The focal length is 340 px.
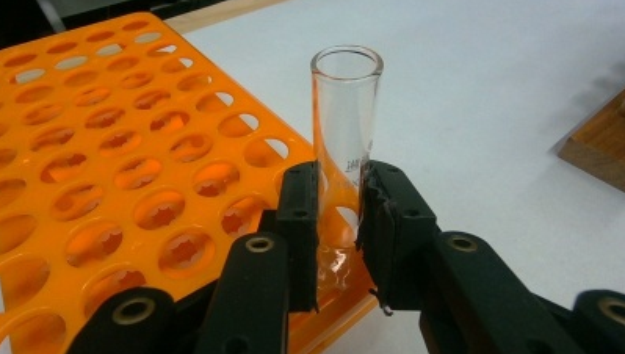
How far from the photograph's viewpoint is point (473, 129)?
219mm

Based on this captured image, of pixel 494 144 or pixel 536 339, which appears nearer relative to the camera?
pixel 536 339

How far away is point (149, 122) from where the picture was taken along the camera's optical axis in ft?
0.501

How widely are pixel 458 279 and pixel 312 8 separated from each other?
35.2 cm

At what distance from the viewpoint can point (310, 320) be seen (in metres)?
0.083

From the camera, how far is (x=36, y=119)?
159mm

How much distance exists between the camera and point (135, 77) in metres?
0.181

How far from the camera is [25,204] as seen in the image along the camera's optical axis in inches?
4.82

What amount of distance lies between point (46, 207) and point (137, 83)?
8.2 centimetres

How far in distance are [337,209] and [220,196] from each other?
5.5cm

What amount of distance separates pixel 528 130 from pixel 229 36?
0.256 meters

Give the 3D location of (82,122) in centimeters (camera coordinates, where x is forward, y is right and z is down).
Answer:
(15.4, -10.6, -2.5)

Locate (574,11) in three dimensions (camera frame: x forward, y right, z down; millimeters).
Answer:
(335, 256, -162)

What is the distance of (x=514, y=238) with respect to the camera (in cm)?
16.3

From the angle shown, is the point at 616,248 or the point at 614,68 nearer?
the point at 616,248

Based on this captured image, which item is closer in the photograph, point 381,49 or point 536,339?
point 536,339

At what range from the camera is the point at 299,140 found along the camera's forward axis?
0.469ft
